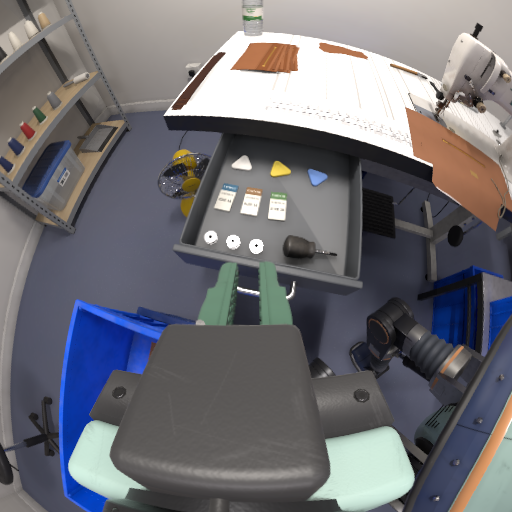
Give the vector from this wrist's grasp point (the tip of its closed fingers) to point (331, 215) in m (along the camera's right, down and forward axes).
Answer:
(0.145, -0.087, 0.240)

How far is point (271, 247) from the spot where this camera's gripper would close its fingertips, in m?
0.226

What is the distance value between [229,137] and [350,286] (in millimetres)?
377

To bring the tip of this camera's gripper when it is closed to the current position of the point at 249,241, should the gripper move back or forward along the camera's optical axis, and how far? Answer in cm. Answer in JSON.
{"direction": "forward", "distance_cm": 22.6}

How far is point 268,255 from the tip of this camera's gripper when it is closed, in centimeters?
21.9

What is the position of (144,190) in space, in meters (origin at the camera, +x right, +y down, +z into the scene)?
(-0.645, -0.379, 1.200)

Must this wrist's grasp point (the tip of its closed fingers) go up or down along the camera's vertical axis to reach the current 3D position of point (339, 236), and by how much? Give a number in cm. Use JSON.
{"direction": "up", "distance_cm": 4.7}

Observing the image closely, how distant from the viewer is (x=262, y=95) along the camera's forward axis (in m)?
0.380

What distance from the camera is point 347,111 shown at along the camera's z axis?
367 millimetres

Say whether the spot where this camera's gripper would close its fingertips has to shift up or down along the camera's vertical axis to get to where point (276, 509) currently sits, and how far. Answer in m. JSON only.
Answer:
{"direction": "down", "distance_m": 0.029}

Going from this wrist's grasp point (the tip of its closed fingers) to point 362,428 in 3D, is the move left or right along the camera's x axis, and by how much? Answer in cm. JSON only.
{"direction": "right", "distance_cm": 3.1}

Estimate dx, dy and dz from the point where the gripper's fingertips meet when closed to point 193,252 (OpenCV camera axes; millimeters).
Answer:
(-84, -17, 157)

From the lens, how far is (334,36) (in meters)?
0.751

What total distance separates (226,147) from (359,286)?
0.368 meters

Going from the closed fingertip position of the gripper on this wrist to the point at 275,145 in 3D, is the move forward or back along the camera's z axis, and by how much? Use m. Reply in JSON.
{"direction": "forward", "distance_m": 0.296}

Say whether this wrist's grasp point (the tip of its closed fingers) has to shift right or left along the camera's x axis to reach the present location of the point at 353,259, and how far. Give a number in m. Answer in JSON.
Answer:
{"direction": "right", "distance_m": 0.159}

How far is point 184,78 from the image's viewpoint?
117.0cm

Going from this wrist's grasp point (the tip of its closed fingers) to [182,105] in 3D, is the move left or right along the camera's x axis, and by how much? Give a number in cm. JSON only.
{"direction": "left", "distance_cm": 14.0}

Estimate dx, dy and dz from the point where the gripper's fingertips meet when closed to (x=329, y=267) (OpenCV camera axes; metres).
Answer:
(0.129, 0.007, 0.209)

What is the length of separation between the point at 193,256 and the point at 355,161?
35.3 cm
